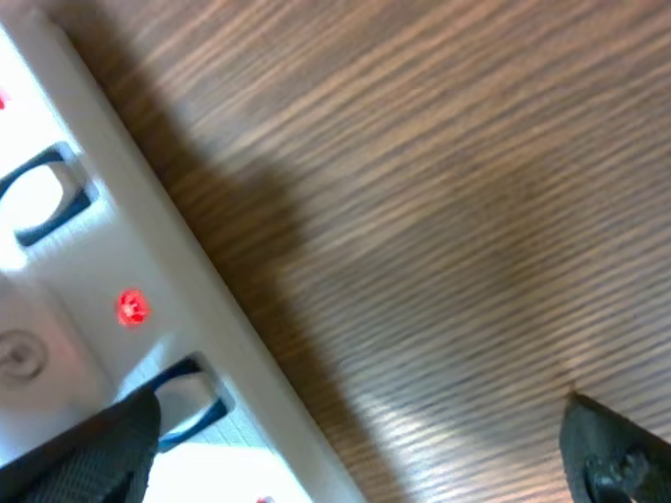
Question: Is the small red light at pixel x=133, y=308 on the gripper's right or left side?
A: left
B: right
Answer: A

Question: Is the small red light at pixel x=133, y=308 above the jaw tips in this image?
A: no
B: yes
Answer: B

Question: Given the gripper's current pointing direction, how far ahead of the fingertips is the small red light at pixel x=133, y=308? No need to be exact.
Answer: 11 mm

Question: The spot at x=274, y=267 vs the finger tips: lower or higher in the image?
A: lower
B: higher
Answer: B

